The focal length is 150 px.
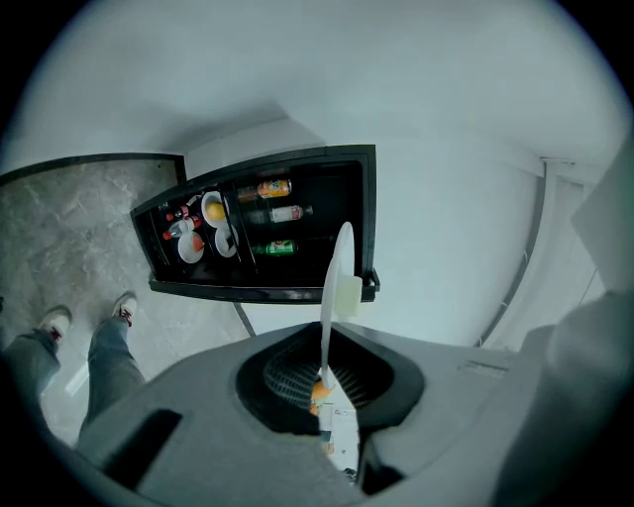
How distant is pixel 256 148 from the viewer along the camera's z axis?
57.7cm

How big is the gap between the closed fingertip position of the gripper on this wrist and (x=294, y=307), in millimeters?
1035

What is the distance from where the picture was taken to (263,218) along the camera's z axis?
1.977 ft

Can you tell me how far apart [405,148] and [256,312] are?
148.6 centimetres

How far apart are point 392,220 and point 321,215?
382mm

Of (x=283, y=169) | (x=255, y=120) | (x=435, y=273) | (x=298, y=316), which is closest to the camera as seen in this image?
(x=283, y=169)

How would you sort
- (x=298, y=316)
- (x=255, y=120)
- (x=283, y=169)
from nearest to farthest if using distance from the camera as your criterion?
(x=283, y=169)
(x=255, y=120)
(x=298, y=316)

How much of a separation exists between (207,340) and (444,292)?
1772 mm

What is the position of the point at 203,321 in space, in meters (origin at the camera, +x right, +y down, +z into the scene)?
(-0.833, 0.498, 0.864)

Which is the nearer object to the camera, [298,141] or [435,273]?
[298,141]

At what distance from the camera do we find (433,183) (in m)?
0.62

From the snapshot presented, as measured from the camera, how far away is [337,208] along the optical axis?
0.64 metres

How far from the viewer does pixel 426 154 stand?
563mm

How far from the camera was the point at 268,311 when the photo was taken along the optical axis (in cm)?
111.8

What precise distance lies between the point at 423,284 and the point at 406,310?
0.24m

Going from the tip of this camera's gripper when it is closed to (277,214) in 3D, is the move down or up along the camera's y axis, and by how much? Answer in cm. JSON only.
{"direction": "up", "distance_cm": 21.1}

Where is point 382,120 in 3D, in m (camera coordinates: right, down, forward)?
(0.285, -0.593, 0.508)

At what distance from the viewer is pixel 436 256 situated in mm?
780

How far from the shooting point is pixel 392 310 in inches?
38.14

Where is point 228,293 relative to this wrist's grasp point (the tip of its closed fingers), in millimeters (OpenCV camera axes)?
(-312, 85, 337)

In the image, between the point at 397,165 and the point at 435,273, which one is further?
the point at 435,273

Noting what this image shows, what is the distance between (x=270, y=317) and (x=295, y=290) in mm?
908

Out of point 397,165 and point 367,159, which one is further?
point 397,165

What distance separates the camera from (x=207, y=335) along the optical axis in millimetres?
878

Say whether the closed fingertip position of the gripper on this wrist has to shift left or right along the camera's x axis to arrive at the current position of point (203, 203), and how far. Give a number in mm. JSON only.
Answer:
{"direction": "left", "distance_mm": 434}

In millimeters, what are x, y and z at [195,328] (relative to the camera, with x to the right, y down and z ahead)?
(-849, 522, 789)

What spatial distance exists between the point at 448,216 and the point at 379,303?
0.69 m
